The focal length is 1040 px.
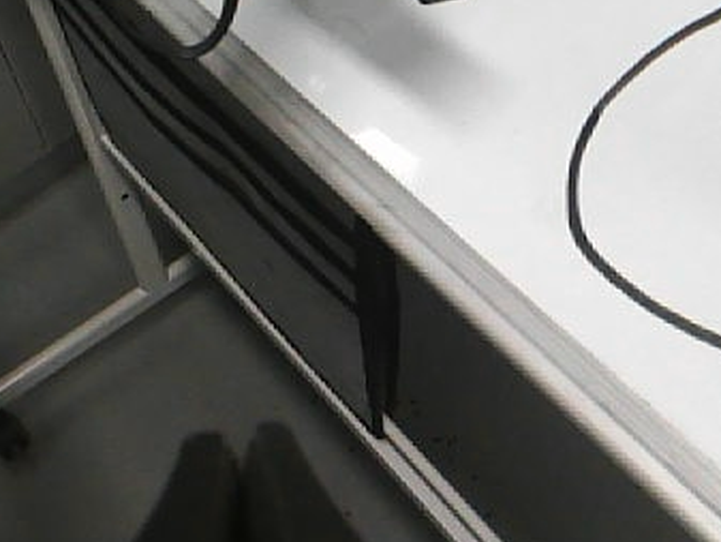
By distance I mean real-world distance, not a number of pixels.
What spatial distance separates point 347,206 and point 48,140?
1005 mm

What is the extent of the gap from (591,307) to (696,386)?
4.1 cm

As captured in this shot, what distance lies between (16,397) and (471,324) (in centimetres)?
105.3

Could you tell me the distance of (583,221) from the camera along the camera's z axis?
1.221ft

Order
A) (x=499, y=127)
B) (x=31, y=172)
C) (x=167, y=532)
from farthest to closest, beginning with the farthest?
(x=31, y=172) → (x=499, y=127) → (x=167, y=532)

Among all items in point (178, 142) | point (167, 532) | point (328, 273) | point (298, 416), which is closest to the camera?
point (167, 532)

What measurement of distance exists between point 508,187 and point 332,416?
0.893m

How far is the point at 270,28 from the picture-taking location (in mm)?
447

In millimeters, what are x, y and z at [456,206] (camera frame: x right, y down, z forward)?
(36, -24, 395)

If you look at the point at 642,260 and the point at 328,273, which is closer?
the point at 642,260

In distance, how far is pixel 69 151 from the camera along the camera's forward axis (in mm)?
1377

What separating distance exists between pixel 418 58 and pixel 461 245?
0.249ft

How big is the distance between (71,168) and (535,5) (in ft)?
3.665

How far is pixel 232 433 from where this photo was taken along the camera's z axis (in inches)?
49.43

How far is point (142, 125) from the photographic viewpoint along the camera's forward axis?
0.796m

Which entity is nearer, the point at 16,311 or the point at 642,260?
the point at 642,260

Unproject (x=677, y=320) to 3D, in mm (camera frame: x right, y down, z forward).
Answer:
(101, 15, 352)

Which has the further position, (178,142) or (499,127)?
(178,142)

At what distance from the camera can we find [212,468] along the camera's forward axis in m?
0.101

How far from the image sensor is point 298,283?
28.27 inches

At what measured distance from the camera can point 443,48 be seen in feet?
1.325

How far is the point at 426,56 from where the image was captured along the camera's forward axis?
407mm

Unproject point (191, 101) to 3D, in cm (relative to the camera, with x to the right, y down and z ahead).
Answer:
(-10.5, -10.6, 64.5)
